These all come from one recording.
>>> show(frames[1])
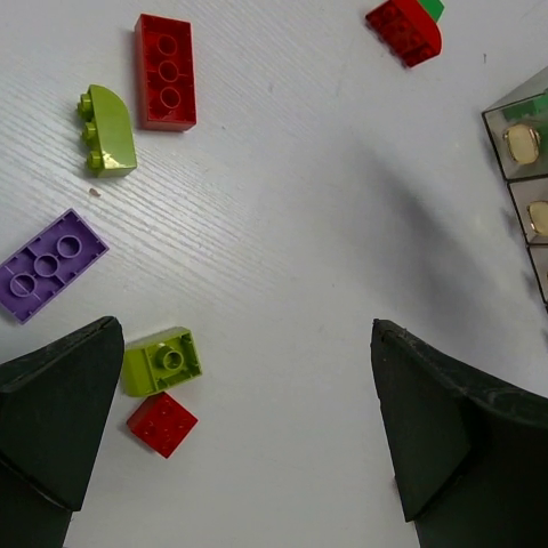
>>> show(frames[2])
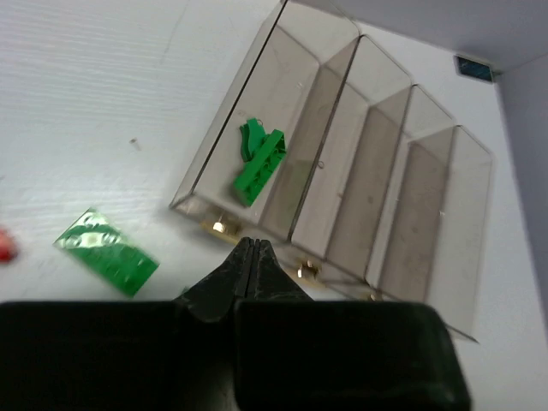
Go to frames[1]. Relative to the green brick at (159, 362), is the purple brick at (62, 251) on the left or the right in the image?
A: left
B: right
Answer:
A
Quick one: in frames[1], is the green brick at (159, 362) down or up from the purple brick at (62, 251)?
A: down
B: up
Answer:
A
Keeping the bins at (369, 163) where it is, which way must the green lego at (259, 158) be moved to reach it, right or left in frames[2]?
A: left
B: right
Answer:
B
